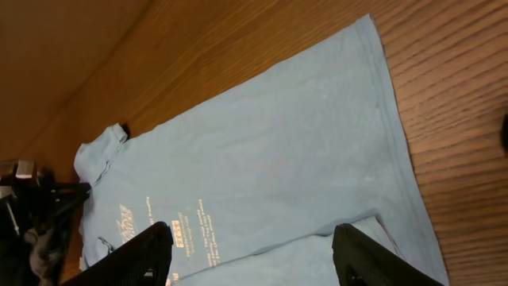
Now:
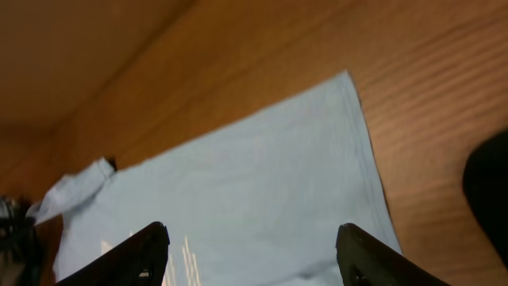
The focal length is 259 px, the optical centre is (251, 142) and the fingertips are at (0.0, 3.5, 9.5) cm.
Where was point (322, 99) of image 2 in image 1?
[339, 48]
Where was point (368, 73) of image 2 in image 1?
[394, 14]
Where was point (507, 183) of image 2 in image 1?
out of view
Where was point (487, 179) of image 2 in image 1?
out of view
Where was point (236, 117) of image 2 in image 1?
[246, 74]
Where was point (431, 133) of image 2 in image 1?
[466, 77]
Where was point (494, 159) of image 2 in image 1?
out of view
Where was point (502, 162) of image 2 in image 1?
out of view
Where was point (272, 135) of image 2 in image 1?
[285, 92]
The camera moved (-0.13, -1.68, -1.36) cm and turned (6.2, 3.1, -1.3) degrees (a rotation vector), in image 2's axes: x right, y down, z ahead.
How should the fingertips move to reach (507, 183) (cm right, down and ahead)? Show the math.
Match in image 1: out of view, so can't triangulate
Depth ~ 19.3 cm
Right of the camera ~ 19.3 cm
Down from the camera ~ 3.1 cm
From the fingertips = (right, down, depth) - fingertips = (19.3, 3.1, 19.3) - (0.0, 3.5, 9.5) = (19.3, -0.4, 9.8) cm
If I closed now, would that point be between the fingertips? no
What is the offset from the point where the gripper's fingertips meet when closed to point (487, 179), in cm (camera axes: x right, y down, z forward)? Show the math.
Match in image 1: out of view, so can't triangulate
Depth ~ 20.1 cm
Right of the camera ~ 18.6 cm
Down from the camera ~ 3.0 cm
From the fingertips = (right, down, depth) - fingertips = (18.6, 3.0, 20.1) - (0.0, 3.5, 9.5) = (18.6, -0.5, 10.6) cm
If I closed now, would that point be between the fingertips? no
